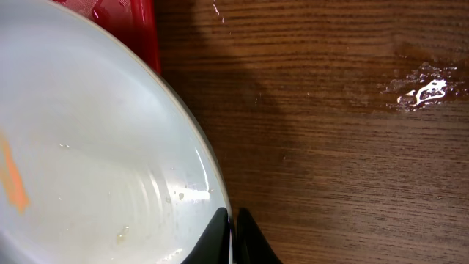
**How much distance separates the camera from the glossy round plate at [113, 193], in mm?**
118 mm.

**how much left or right till im lined up with the glossy round plate at [113, 193]
[mm]**
Left by 60 mm.

**How far to the side of the end effector does the red tray at [124, 17] lie, in mm?**
Left by 48 mm.

**How far ahead, along the approach direction, is the red tray at [124, 17] from the gripper fingers, in mm?**
44 mm.

